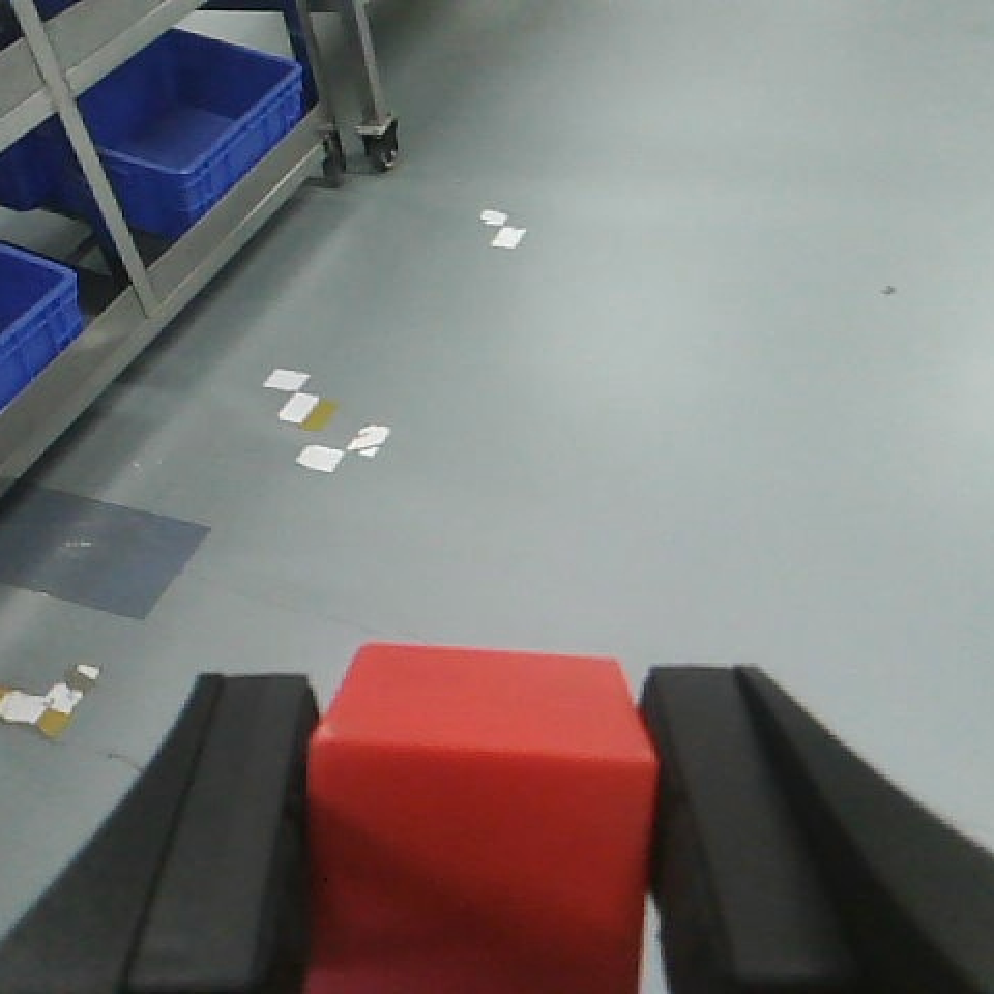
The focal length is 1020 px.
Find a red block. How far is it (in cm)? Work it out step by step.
Position in the image: (483, 781)
Edges: (309, 818), (650, 821)
Apparent size = sqrt((650 - 309)^2 + (821 - 818)^2) = 341 px
Real size: about 3.4 cm
Depth = focal length * real size / apparent size = 1020 * 3.4 / 341 = 10.2 cm
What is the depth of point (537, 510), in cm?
140.6
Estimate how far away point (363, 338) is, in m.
1.787
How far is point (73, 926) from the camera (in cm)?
7.6
